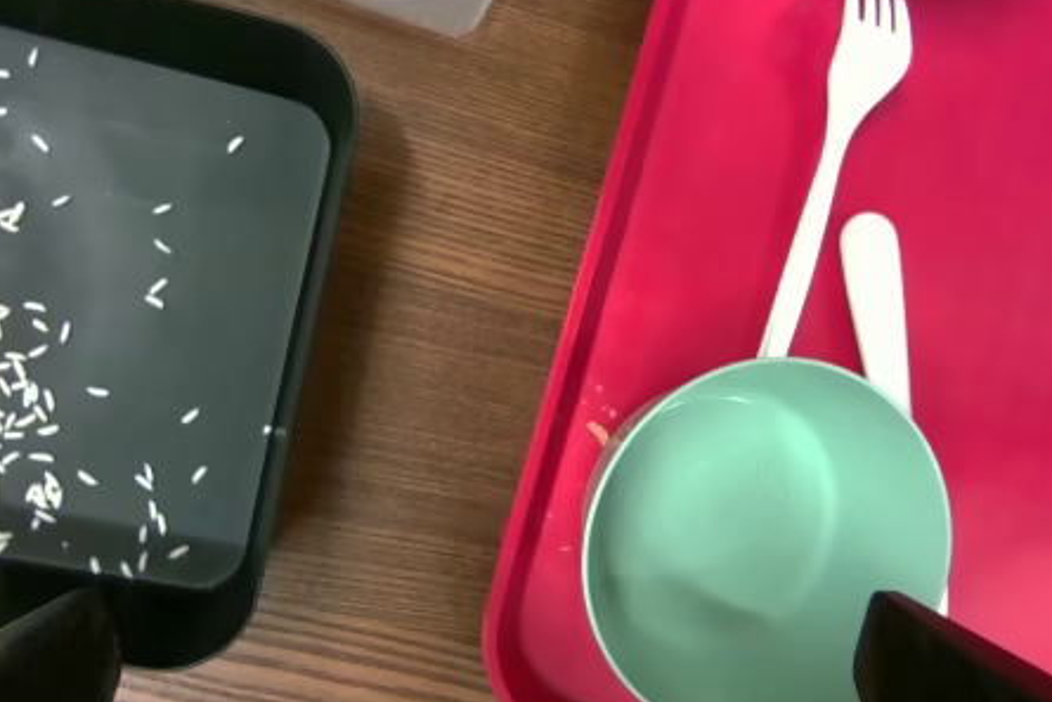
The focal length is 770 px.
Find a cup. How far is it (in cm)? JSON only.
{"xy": [767, 507], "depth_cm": 27.7}
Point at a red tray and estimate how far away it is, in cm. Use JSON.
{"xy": [1050, 152], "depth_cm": 29.4}
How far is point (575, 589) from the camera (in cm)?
27.3
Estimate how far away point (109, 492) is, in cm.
24.8
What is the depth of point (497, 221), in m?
0.267
